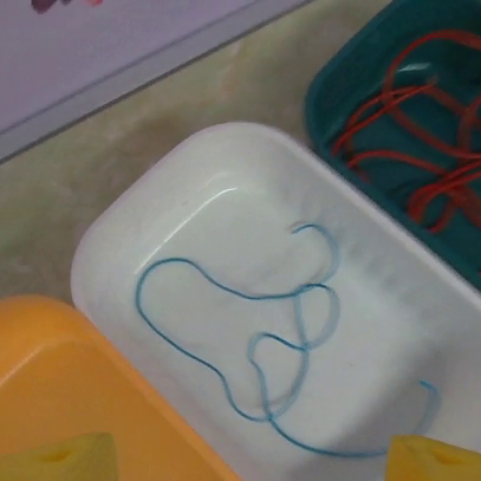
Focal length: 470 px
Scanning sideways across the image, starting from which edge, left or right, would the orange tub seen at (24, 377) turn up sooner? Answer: left
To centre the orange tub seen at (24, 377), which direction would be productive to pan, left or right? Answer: left
